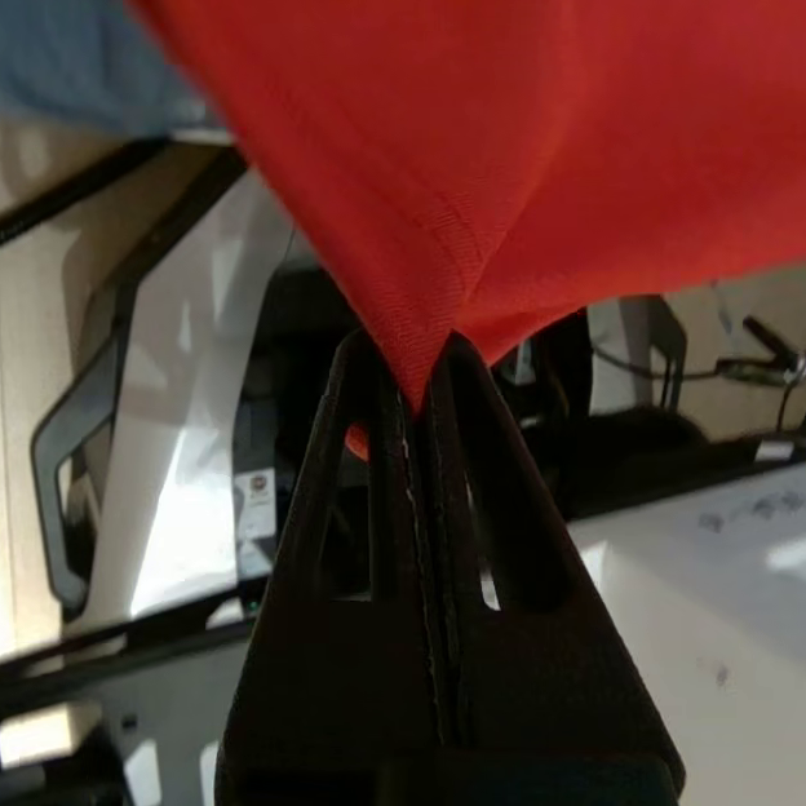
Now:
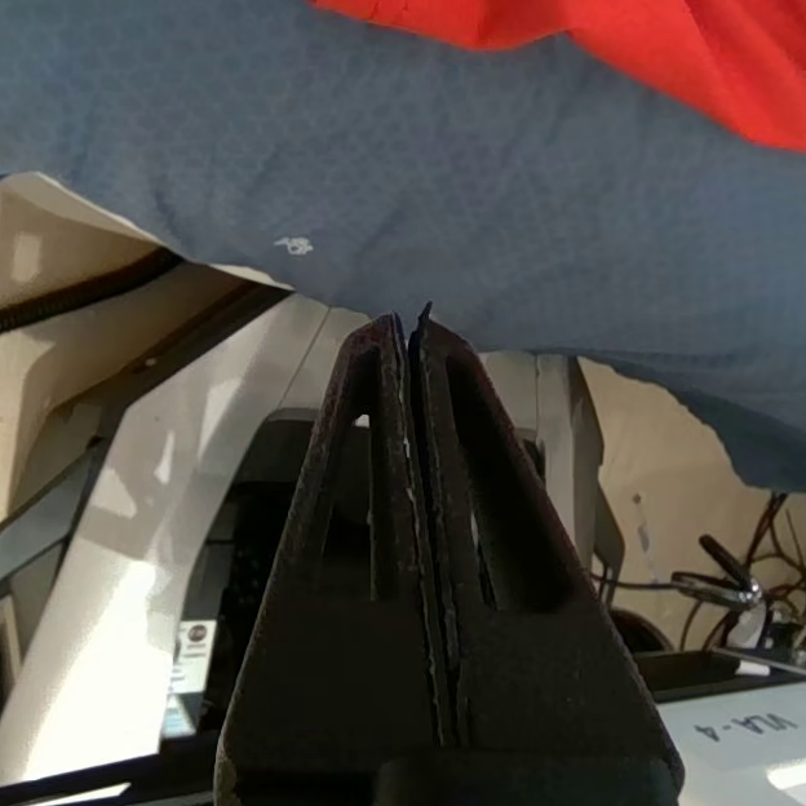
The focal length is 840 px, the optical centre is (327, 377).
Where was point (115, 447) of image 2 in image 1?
[135, 325]
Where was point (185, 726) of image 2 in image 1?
[263, 565]
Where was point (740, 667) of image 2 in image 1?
[759, 452]
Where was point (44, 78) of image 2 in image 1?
out of view
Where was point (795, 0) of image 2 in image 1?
out of view
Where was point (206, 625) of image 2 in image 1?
[264, 475]
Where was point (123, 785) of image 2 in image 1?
[120, 641]
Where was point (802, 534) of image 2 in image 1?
out of view
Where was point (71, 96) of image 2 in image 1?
out of view
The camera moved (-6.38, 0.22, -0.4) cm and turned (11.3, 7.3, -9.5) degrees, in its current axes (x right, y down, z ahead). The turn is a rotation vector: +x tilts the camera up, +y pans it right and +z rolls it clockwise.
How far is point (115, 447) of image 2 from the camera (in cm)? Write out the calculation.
In image 1: (135, 325)
Lens distortion: small
Corrected for the turn = (135, 325) rotated by (-11.3, -7.3, 9.5) degrees = (15, 450)
Disparity in x = 15 - 115 = -100 px
Pixels from centre = 15 - 327 = -312 px
Depth = (focal length * move right - pixels from centre * move ahead) / disparity = (840 * (-6.38) - (-312) * (-0.4)) / (-100) = (-5359.2 - 124.8) / (-100) = -5484 / (-100) = 54.8 cm
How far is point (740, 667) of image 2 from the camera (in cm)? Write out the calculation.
In image 1: (759, 452)
Lens distortion: small
Corrected for the turn = (759, 452) rotated by (-11.3, -7.3, 9.5) degrees = (616, 677)
Disparity in x = 616 - 740 = -124 px
Pixels from centre = 616 - 327 = 289 px
Depth = (focal length * move right - pixels from centre * move ahead) / disparity = (840 * (-6.38) - 289 * (-0.4)) / (-124) = (-5359.2 - (-115.6)) / (-124) = -5243.6 / (-124) = 42.3 cm
